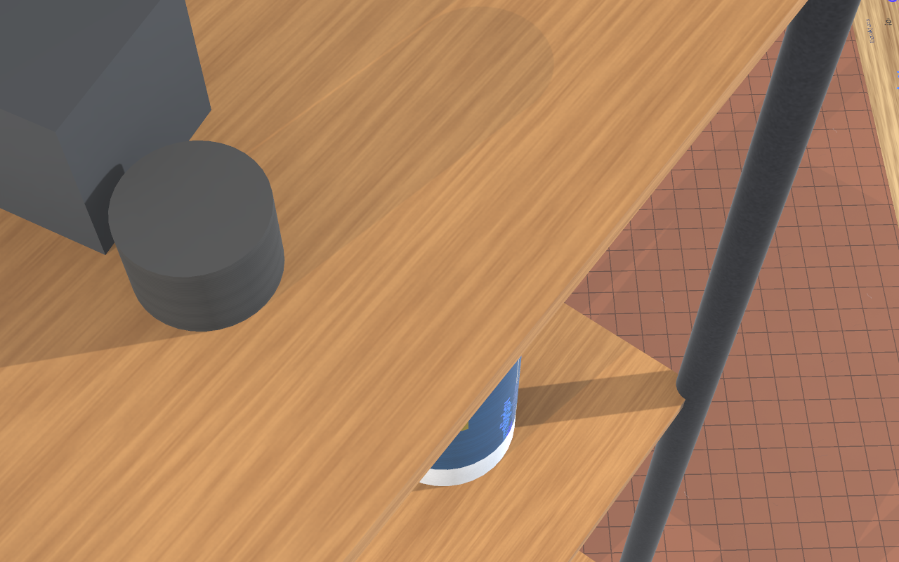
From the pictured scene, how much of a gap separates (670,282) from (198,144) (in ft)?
2.765

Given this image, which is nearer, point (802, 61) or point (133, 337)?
point (133, 337)

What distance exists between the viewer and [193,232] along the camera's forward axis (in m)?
0.249

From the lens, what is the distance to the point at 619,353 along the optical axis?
51.7 centimetres

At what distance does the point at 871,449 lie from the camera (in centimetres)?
100.0

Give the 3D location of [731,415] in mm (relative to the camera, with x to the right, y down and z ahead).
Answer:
(208, 99, 1014)

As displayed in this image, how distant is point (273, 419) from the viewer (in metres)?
0.252

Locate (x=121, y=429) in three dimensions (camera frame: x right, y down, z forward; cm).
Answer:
(-6.0, 2.7, 25.1)

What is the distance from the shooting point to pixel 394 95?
291 millimetres

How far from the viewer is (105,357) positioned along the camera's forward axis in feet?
0.848

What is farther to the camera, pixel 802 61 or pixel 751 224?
pixel 751 224

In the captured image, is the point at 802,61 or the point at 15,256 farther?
the point at 802,61

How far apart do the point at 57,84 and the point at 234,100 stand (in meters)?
0.054

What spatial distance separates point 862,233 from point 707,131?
15.2 cm

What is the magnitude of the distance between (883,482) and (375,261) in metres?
0.802

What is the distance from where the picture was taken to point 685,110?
0.946 feet

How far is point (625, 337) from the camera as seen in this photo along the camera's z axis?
3.436ft
